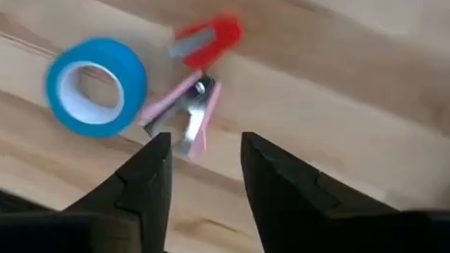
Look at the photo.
### Is the red stapler remover at pixel <206, 39> past the 4 centimeters mark from the gripper's fingertips when measured in a straight line?
a. Yes
b. No
a. Yes

### With the pink stapler remover at pixel <190, 113> as the fixed target, is the red stapler remover at pixel <206, 39> moved down or up in the image?
a. down
b. up
a. down

